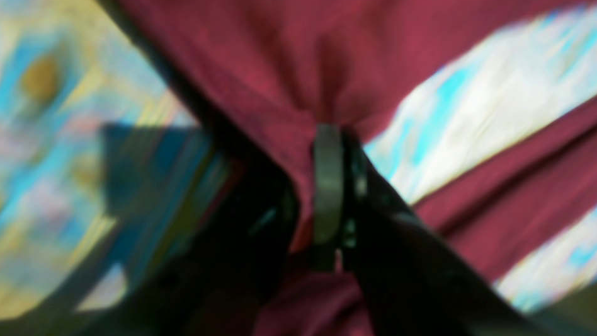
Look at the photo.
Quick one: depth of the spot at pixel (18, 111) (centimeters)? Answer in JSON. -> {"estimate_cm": 10.6}
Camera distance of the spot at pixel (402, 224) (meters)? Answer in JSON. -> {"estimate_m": 0.075}
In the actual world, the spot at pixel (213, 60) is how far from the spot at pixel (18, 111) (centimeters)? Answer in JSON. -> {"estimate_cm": 5.8}
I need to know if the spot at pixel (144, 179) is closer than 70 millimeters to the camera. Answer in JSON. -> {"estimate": false}
